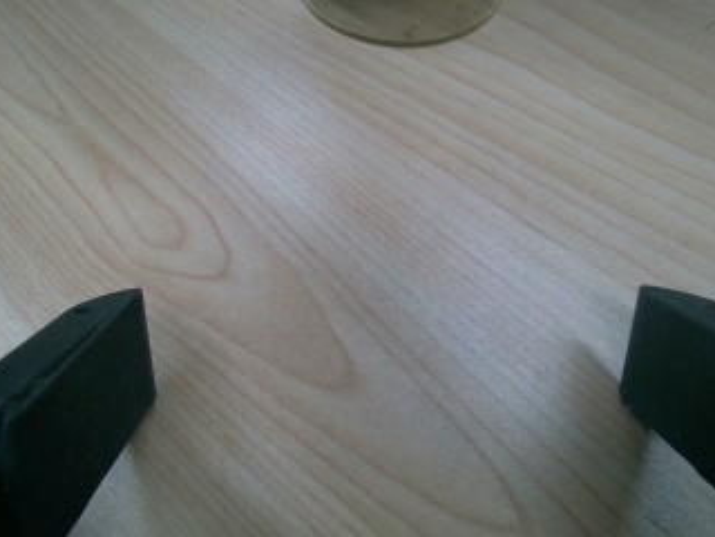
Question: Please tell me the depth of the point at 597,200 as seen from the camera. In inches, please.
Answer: Roughly 4.7 in.

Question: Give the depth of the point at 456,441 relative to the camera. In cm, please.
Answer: Its depth is about 9.3 cm.

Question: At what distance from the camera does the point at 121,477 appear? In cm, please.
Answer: Roughly 8.7 cm.

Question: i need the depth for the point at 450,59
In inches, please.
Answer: That's 5.5 in.

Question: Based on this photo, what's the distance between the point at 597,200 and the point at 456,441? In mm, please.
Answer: It's about 68 mm.

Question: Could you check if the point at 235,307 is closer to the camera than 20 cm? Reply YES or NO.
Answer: YES

